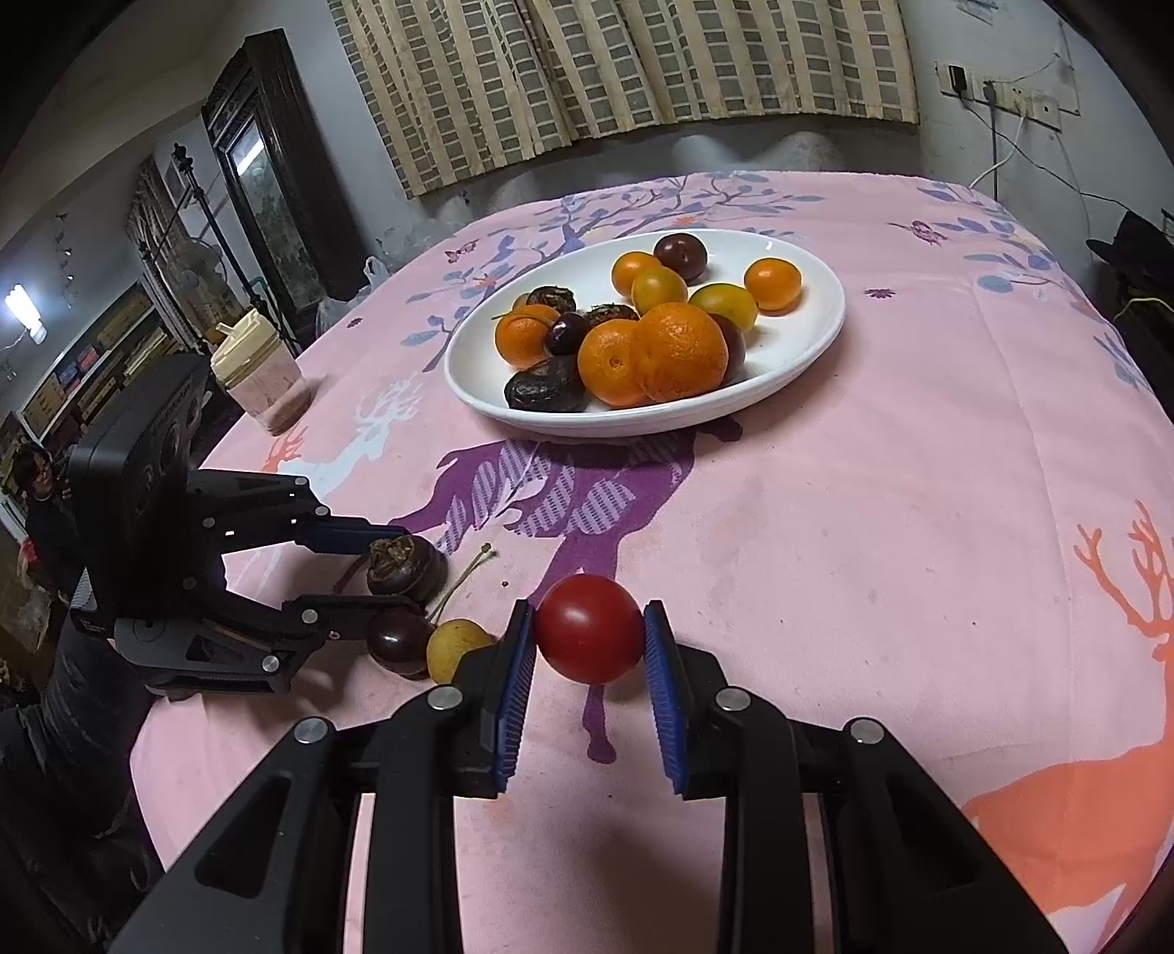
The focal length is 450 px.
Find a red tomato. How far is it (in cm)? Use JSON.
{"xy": [588, 627], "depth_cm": 11.5}
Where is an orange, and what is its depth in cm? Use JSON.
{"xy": [679, 346], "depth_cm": 16.6}
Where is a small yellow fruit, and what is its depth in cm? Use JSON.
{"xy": [454, 637], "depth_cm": 15.2}
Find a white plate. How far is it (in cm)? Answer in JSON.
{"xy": [780, 346], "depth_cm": 23.2}
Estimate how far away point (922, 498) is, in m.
0.147
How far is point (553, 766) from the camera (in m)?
0.130
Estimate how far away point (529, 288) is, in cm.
34.1
